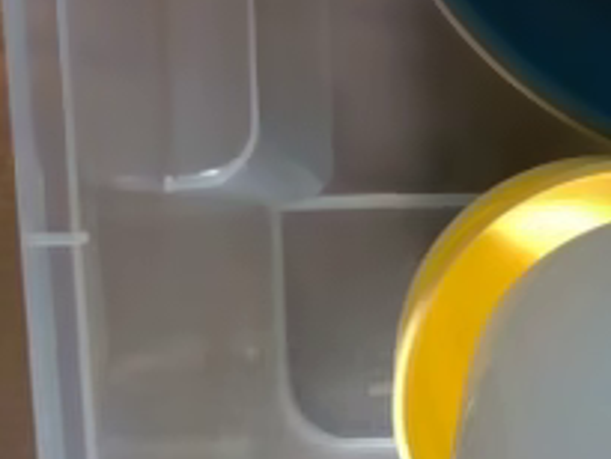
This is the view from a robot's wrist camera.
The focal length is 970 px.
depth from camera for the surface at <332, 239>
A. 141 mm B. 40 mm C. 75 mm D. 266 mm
D
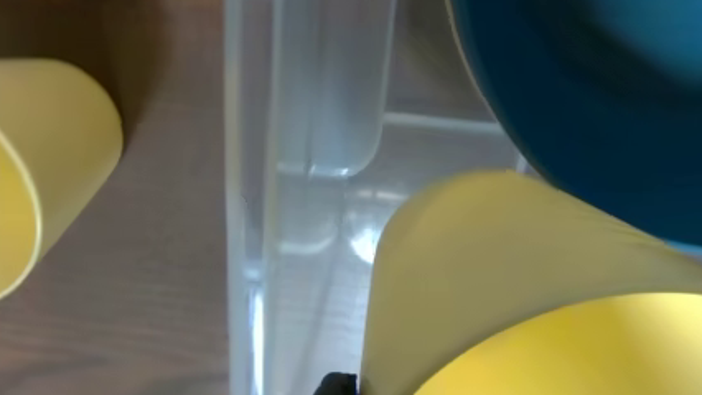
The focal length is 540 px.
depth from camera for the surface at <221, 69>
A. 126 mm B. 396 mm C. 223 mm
C
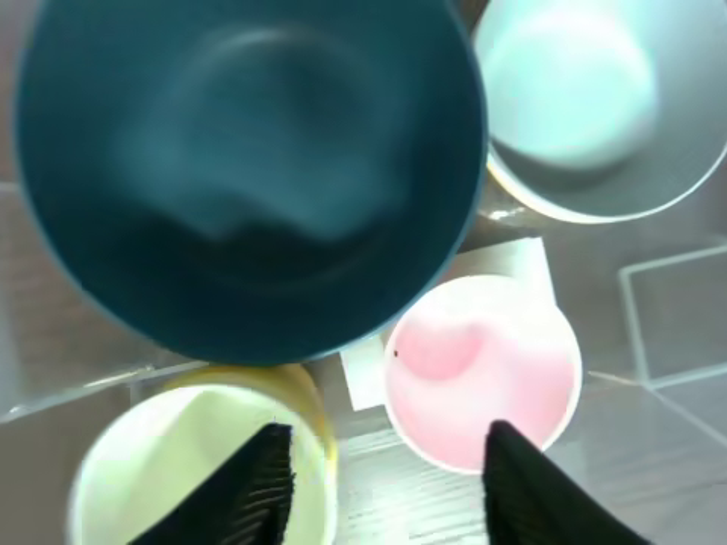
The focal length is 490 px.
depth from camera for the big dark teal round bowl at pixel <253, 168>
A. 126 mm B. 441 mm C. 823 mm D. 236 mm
D
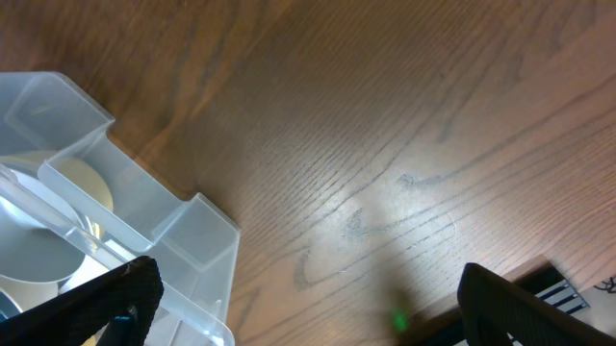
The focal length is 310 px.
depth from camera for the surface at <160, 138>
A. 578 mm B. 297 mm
B
